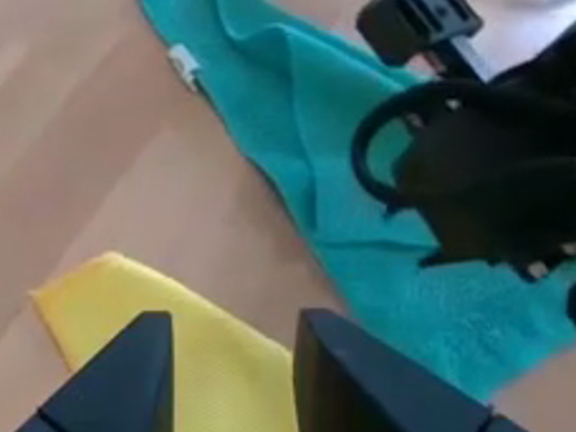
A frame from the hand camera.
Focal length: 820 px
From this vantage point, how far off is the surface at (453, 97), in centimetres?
34 cm

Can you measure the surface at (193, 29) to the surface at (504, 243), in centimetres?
25 cm

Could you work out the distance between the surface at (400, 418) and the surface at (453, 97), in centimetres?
28 cm

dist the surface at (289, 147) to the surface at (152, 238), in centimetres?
10 cm

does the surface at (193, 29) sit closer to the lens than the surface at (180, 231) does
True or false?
false

